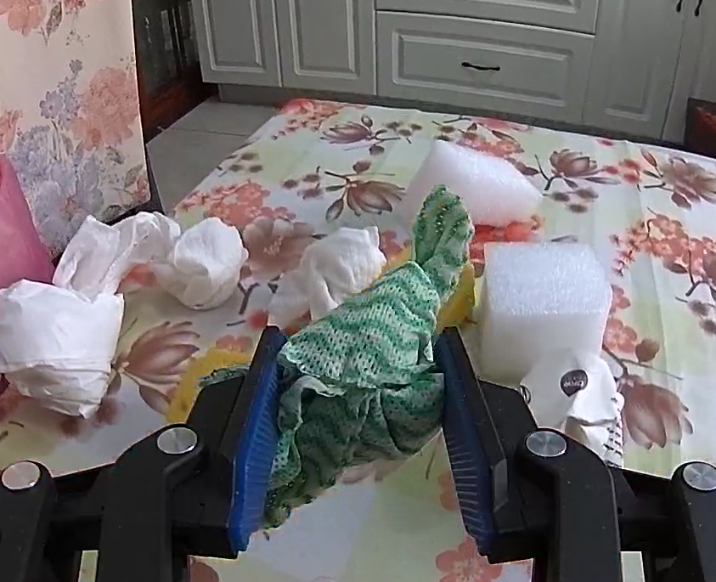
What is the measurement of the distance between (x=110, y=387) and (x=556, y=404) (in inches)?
9.59

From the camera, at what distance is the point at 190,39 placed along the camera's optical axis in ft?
6.667

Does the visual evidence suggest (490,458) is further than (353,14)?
No

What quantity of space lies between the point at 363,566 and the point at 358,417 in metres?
0.147

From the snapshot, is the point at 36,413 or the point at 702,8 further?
the point at 702,8

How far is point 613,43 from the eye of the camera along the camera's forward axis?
1.372 metres

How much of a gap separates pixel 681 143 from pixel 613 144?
53.93 inches

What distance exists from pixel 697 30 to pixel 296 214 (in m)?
1.559

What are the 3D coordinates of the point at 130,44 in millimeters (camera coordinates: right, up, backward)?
(-333, 346, -645)

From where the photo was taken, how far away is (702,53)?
4.161ft

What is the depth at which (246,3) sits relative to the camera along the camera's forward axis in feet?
5.526

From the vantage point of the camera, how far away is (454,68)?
1617mm

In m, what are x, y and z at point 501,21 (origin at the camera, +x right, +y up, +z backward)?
(0.461, 0.839, -1.456)

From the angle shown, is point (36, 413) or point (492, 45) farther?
point (492, 45)

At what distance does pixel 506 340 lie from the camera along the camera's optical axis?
10.15 inches

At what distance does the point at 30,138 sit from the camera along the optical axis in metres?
0.540

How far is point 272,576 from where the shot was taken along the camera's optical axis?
209mm

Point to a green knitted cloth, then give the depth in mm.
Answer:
(372,359), 107 mm
